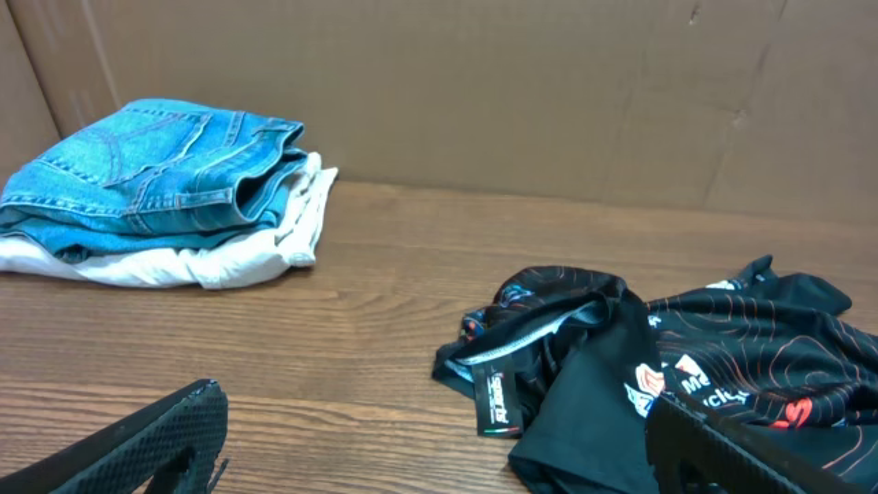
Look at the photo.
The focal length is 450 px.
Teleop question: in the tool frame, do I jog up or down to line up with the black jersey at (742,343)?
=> It's down in the gripper's frame.
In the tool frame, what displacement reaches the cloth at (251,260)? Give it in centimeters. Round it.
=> Move the gripper 16 cm left, 10 cm down and 26 cm forward.
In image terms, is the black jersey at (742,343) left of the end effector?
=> nope
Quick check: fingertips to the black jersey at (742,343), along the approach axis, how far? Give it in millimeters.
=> 209 mm forward.
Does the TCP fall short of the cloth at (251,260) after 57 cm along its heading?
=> nope
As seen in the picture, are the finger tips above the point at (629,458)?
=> Yep.
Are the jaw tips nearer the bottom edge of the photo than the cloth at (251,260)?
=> Yep.
